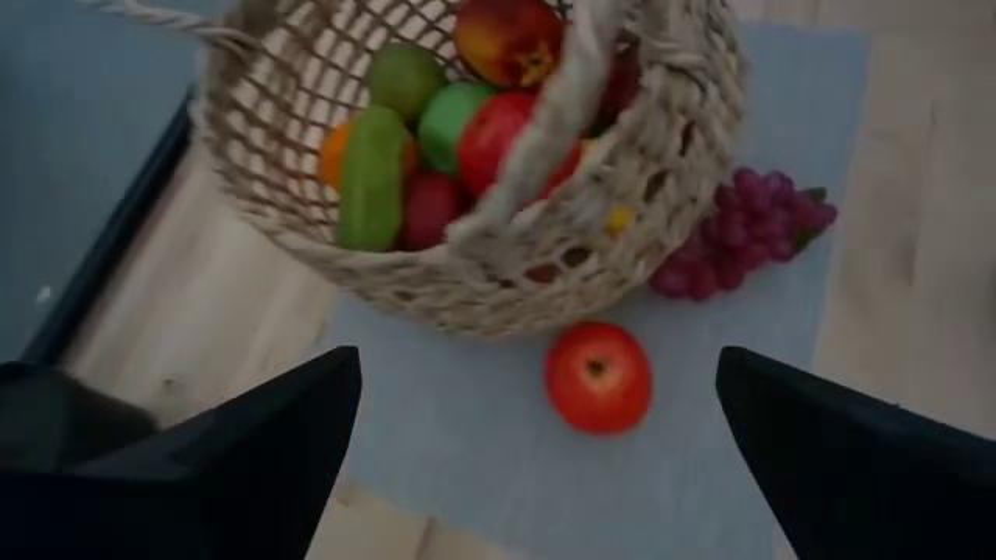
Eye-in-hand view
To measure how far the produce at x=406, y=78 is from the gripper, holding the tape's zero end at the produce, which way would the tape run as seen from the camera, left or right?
right
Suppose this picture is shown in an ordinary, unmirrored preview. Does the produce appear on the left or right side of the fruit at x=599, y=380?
left
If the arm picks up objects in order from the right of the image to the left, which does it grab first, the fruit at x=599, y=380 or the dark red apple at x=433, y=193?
the fruit
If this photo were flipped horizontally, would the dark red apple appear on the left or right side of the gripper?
right
